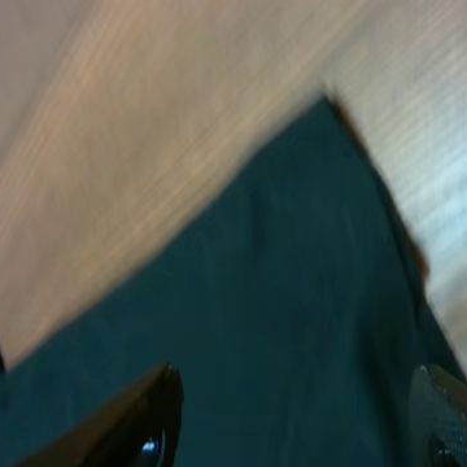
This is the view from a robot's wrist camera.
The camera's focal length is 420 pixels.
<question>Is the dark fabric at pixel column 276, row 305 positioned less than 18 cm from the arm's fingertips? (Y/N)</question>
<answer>Y</answer>
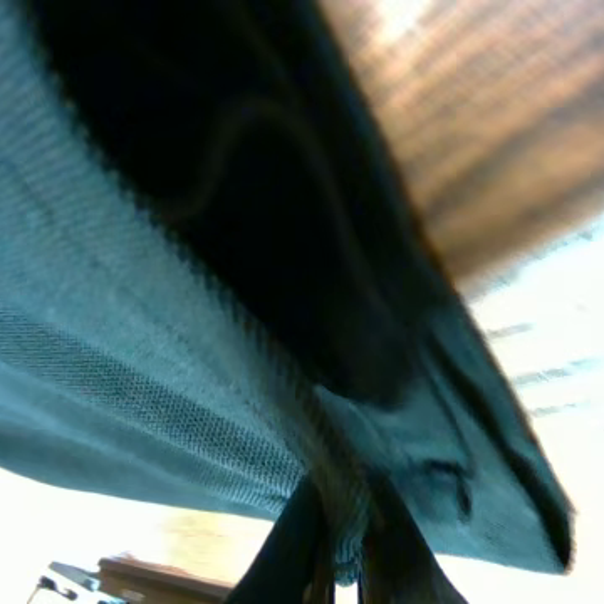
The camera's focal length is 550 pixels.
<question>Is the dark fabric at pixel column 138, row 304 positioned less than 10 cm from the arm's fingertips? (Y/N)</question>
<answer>Y</answer>
